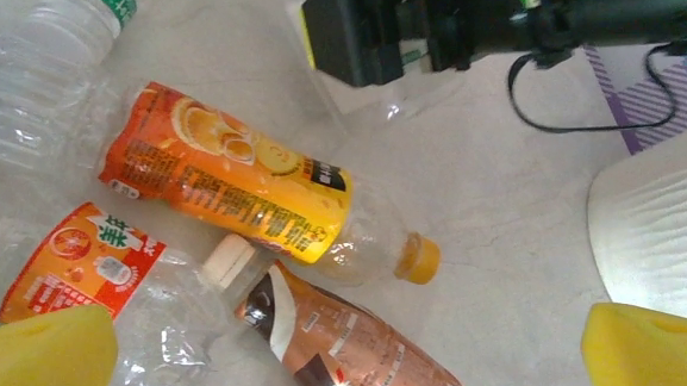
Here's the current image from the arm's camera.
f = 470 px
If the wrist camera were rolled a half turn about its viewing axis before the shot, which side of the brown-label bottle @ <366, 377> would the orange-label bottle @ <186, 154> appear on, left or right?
right

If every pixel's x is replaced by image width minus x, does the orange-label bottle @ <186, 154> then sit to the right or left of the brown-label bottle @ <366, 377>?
right

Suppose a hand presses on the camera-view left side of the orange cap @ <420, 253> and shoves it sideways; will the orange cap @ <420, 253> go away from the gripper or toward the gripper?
away from the gripper

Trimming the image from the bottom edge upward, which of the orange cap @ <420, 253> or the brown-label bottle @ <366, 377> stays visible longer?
the orange cap

